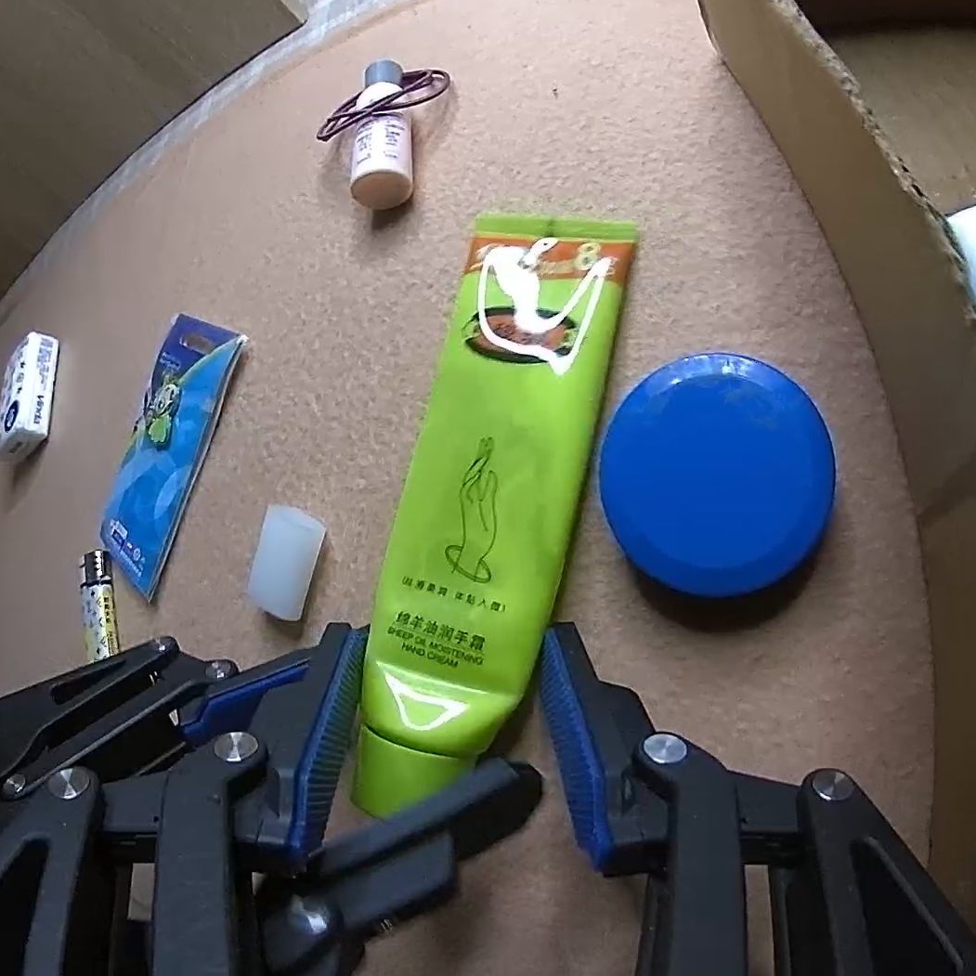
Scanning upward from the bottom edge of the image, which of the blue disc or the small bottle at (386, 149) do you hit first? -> The blue disc.
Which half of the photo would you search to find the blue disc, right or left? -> Right.
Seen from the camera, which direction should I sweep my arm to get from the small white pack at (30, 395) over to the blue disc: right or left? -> Right.
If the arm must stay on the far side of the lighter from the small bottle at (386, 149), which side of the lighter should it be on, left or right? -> Left.
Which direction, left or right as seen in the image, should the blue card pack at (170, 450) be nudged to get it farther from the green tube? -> Left.
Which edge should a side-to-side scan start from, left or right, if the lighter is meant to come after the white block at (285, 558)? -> Right.
